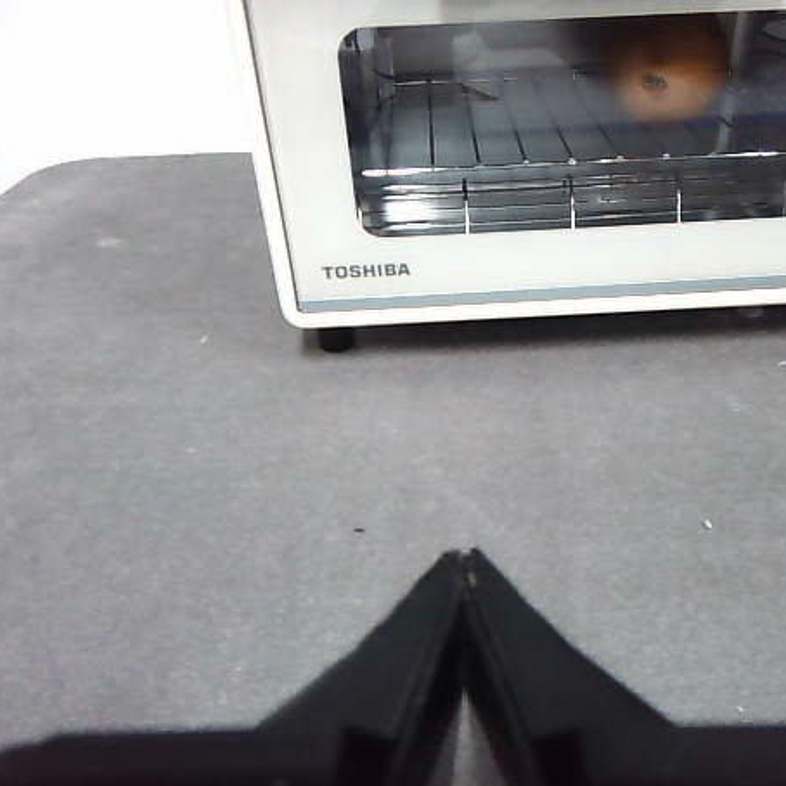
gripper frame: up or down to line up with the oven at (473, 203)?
Up.
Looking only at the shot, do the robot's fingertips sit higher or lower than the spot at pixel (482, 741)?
Higher.
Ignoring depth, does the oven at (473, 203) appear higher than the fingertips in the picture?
Yes.
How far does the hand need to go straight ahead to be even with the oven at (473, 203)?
26.9 cm.
